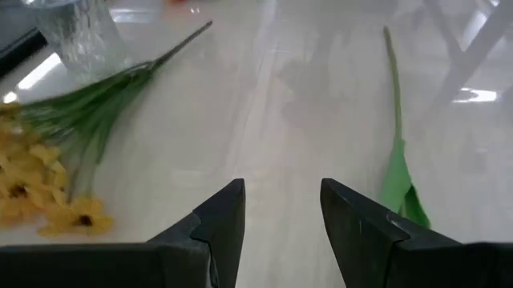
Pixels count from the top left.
(1) I need to line up with the yellow spray @ (48, 184). How far sideways?
Solution: That's 15.1 cm to the left.
(2) How far in front of the tool tip does the yellow spray @ (48, 184) sit along the tool axis, ignoring sideways offset?
Solution: 5.6 cm or so.
